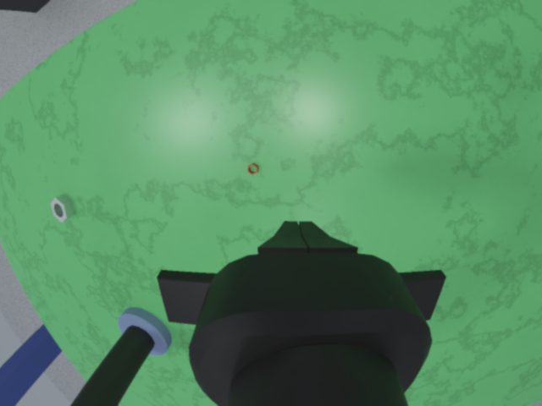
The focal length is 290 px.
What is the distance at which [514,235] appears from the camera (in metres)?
0.236

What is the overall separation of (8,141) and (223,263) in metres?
0.411

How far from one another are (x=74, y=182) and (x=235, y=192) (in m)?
0.230

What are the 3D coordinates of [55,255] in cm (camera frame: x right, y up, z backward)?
(-36.4, -8.9, -39.0)

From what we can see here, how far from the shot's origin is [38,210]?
36.2 centimetres

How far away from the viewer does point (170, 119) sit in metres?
0.266

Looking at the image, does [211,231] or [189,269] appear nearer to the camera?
[211,231]

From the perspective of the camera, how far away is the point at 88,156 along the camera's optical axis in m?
0.303

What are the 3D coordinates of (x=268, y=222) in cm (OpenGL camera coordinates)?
(-0.3, -1.9, -28.6)

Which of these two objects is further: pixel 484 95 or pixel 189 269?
pixel 189 269

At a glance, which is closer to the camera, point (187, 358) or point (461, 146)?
point (461, 146)

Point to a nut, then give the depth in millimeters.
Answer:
(251, 172), 267 millimeters

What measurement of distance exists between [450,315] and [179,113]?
0.379m

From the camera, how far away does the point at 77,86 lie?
272mm

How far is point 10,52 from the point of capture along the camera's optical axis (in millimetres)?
1193

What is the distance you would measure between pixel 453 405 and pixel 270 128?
543mm

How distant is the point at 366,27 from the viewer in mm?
203

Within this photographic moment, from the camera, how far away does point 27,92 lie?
29.0 cm
